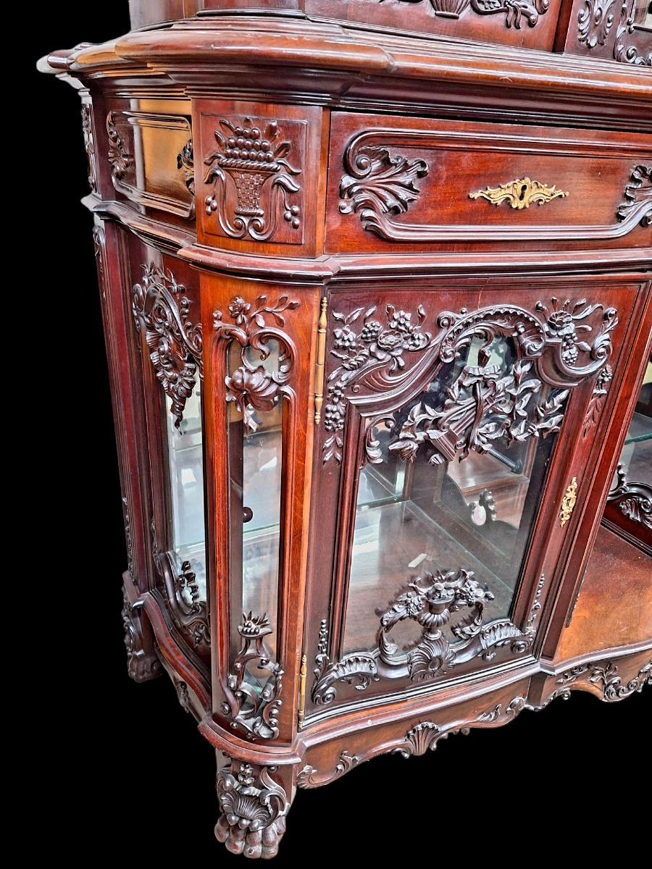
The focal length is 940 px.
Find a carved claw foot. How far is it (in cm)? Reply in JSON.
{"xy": [251, 809], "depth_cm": 180.7}
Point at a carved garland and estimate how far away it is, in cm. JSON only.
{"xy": [169, 335], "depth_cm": 167.2}
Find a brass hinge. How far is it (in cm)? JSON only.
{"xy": [320, 361], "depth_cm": 143.9}
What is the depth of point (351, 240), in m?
1.389
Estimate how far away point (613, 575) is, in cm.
225.7
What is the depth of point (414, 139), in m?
1.371
